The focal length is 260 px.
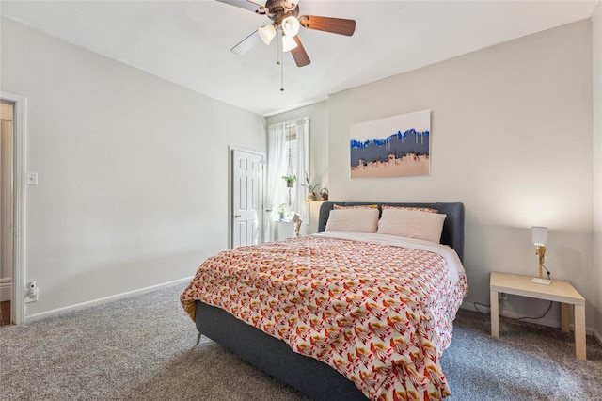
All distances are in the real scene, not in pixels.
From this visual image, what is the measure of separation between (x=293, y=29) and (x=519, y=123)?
2395 millimetres

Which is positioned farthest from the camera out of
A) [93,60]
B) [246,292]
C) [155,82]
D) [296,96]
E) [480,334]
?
[296,96]

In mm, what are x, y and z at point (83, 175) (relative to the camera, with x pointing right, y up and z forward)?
(-2364, 271, 2771)

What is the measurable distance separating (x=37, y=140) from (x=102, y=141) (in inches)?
20.8

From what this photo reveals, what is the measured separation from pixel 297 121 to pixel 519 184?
3.20 metres

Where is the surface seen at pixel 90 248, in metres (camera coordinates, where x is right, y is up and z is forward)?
(-2.33, -0.53, 2.83)

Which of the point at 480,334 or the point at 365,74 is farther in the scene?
the point at 365,74

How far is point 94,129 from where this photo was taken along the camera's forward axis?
2.86 m

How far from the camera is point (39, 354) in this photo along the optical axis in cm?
191

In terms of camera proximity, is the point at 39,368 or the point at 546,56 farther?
the point at 546,56

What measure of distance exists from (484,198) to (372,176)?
131 centimetres

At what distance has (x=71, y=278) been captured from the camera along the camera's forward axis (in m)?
2.70

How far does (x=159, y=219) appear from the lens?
344cm

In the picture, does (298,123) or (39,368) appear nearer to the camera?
(39,368)

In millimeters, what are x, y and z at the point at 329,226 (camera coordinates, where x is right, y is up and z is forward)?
(379, -342, 3371)

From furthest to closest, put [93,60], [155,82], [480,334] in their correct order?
[155,82], [93,60], [480,334]

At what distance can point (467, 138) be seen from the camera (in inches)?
112

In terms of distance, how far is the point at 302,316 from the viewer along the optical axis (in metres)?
1.40

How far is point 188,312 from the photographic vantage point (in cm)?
210

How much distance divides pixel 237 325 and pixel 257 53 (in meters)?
2.75

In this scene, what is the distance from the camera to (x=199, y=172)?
3916 mm

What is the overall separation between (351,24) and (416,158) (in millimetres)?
1810

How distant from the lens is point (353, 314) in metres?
1.21
